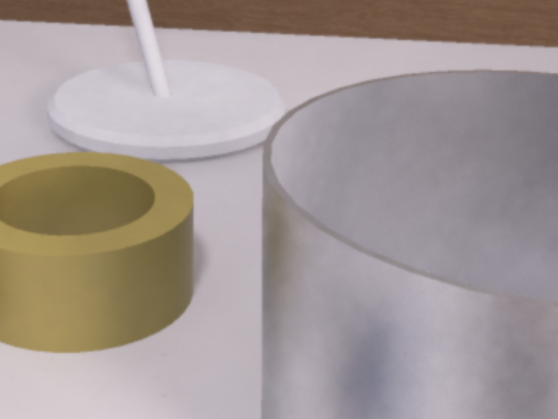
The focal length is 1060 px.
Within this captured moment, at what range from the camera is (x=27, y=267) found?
43.8cm

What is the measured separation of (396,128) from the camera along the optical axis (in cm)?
45.4

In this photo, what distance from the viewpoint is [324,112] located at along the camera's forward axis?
0.42 metres

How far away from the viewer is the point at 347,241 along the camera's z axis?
309 mm

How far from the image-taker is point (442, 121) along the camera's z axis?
46.1cm

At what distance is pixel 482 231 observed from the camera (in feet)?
1.59

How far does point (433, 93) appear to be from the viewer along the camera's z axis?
0.46 m

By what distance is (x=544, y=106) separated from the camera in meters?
0.46
